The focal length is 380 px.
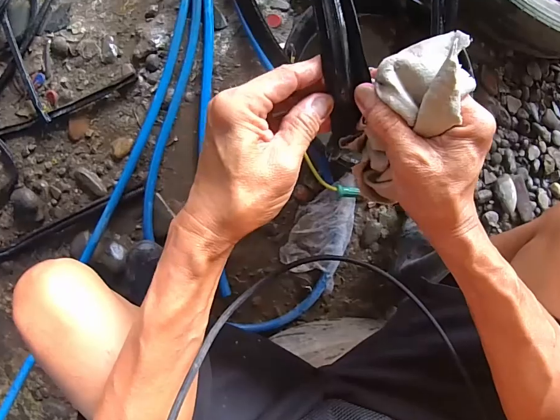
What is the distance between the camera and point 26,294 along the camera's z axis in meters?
0.248

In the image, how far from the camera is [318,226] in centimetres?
68.2

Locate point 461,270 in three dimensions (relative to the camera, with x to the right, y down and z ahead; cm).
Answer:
(13.2, 4.0, 24.8)

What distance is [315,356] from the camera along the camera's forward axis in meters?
0.516

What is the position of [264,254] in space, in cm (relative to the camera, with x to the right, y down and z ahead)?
(-2.9, 8.2, 69.6)

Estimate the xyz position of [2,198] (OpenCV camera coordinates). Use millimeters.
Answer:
(-600, -51, 656)

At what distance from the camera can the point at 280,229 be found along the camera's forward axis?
693 mm

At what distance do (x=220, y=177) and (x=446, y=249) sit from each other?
16.1 centimetres

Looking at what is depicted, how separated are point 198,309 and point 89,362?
110 millimetres

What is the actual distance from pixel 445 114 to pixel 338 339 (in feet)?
1.456

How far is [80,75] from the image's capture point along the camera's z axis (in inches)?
25.63

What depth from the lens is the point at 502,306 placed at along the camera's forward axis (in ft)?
0.775

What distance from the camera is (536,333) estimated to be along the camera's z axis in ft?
0.761

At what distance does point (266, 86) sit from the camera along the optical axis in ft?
0.711

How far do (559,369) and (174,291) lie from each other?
0.998 ft

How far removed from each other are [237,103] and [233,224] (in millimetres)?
71

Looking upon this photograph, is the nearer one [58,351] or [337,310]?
[58,351]

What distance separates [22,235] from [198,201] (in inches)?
25.84

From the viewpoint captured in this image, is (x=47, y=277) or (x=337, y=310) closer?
(x=47, y=277)

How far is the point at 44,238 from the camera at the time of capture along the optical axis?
65.6 cm
